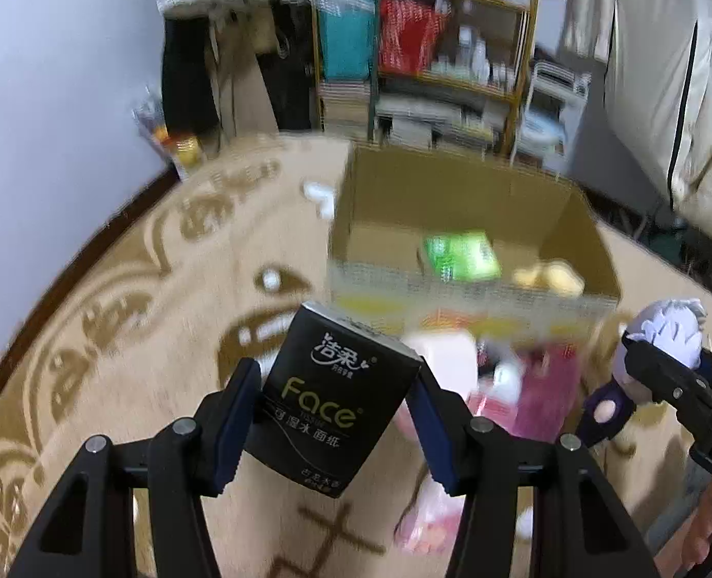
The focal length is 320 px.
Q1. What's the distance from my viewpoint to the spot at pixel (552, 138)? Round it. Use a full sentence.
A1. The spot at pixel (552, 138) is at a depth of 0.81m.

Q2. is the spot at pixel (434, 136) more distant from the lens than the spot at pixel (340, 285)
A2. Yes

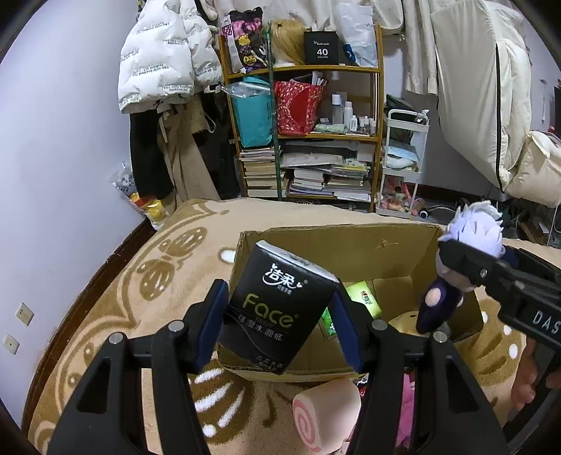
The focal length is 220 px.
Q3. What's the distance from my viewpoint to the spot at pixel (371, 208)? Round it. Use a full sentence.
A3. The spot at pixel (371, 208) is at a depth of 1.04m.

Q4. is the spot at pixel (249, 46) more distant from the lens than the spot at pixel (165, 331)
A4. Yes

